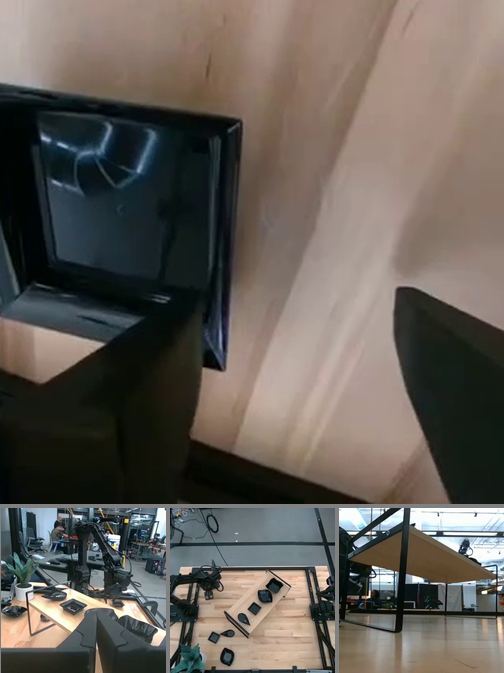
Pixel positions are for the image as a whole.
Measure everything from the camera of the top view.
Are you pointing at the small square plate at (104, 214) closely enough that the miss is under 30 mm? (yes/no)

No.

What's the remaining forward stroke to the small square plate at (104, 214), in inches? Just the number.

0.4

